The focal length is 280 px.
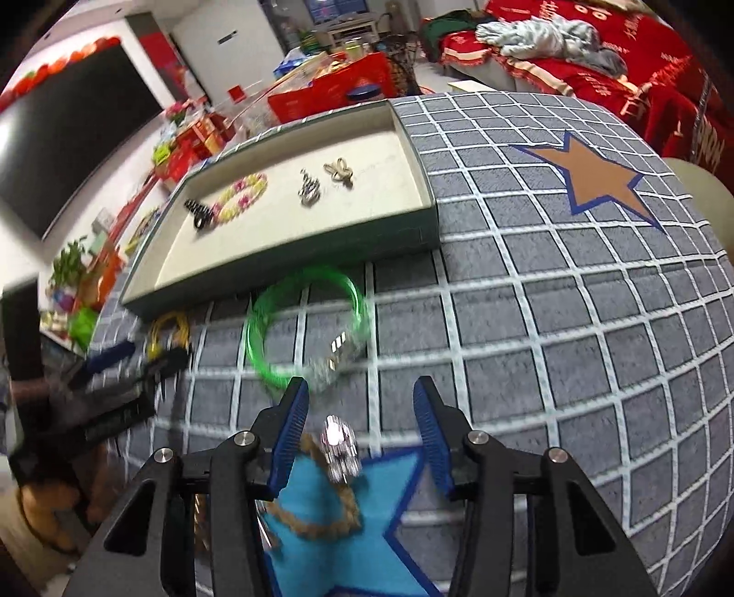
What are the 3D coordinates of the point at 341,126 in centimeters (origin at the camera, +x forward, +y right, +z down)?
(27.0, -2.0, -21.2)

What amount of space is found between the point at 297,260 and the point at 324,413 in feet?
0.302

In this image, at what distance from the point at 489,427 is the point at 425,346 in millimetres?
52

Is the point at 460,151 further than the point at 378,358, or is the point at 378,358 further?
the point at 460,151

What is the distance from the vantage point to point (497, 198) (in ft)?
0.585

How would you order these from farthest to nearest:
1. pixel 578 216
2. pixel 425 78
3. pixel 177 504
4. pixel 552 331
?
1. pixel 425 78
2. pixel 578 216
3. pixel 552 331
4. pixel 177 504

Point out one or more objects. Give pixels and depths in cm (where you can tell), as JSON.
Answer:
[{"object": "table", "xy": [551, 322], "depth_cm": 12.6}, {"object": "braided bracelet", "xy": [320, 515]}, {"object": "silver charm", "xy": [339, 443], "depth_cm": 12.0}, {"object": "blue star", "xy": [322, 546], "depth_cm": 10.3}]

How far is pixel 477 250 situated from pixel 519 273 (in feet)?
0.100

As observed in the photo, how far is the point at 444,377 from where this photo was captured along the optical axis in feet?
0.429

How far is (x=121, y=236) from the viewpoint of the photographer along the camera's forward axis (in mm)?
1323

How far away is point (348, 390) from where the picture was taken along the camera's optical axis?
14.2cm

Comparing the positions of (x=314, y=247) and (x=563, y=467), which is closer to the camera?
(x=563, y=467)

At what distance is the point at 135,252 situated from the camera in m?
0.325

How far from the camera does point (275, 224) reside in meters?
0.224

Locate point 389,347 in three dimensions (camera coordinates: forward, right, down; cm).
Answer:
(14.7, 1.6, 1.8)

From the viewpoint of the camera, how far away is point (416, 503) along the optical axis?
0.105m

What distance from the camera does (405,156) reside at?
0.231 meters

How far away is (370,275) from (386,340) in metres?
0.046
